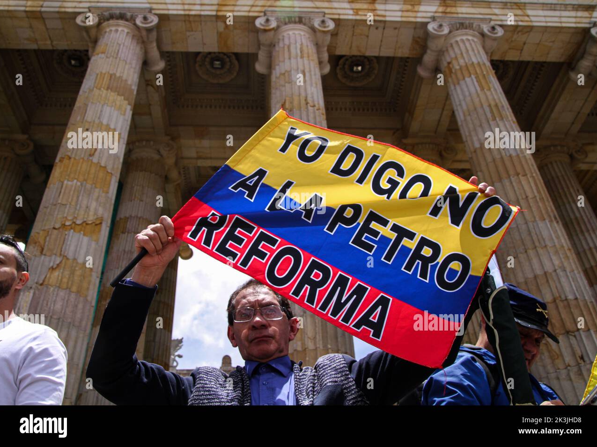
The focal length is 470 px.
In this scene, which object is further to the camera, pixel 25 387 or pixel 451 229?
pixel 451 229

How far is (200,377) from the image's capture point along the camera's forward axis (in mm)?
2905

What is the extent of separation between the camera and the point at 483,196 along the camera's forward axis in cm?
390

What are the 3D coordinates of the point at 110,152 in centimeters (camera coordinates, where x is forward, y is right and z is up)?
(1109, -442, 167)

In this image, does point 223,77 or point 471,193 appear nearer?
point 471,193

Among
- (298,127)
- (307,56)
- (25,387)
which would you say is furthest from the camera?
(307,56)

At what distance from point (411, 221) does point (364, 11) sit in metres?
12.8

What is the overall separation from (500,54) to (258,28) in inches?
315

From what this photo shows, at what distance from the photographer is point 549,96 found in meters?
18.0

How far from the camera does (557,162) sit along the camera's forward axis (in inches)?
735

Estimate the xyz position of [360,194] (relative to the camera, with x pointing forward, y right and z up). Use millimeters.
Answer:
(4205, 557, 262)

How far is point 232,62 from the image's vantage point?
18.7m

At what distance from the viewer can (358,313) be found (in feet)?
11.8

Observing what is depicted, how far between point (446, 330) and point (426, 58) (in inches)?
539

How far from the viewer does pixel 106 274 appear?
15.2 m

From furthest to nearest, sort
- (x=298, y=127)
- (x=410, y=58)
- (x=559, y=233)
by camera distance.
(x=410, y=58) > (x=559, y=233) > (x=298, y=127)

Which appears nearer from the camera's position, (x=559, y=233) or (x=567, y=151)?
(x=559, y=233)

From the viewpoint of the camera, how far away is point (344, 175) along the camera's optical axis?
4.33 meters

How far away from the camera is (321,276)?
148 inches

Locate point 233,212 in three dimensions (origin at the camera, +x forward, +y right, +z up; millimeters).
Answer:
(4092, -562, 100)

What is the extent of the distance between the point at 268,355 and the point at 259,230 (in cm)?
124

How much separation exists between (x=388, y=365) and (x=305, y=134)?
229 centimetres

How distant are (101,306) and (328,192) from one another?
1228 centimetres
